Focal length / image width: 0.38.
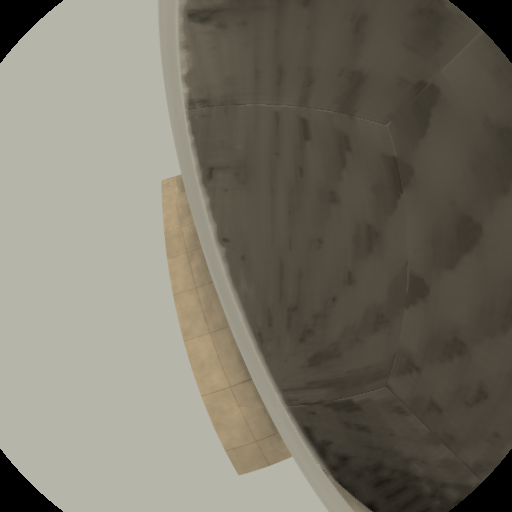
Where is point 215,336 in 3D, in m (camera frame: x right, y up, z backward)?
(-0.415, -0.825, -1.832)

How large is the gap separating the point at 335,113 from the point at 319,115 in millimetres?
14

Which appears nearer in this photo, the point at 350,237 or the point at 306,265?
the point at 350,237

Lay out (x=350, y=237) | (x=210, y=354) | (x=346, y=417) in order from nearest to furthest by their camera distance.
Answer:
(x=350, y=237), (x=346, y=417), (x=210, y=354)

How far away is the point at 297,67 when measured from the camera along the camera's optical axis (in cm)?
7.9

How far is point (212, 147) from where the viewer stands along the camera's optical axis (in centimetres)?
38.0

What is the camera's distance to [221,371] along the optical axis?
5.243 feet

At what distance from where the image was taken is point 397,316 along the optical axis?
0.08 metres

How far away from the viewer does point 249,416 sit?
131.3cm

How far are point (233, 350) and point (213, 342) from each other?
22.1cm

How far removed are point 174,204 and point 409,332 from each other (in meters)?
3.79

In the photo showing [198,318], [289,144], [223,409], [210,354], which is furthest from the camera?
[198,318]

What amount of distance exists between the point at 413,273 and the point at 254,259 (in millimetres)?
284

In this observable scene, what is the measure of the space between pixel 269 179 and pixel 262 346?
60.8cm

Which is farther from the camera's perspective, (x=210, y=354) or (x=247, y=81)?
(x=210, y=354)

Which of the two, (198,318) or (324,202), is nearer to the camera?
(324,202)

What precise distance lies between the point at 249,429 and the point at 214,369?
0.68m

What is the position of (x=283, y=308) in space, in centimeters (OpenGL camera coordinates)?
(4.0, -7.7, -27.3)

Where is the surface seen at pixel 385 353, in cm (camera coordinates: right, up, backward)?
(8.4, -6.4, -9.5)

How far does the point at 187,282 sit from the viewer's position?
225.3 centimetres

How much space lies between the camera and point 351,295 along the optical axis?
11.9cm

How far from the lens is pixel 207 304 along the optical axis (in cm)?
206.8

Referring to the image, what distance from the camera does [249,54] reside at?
0.365 ft
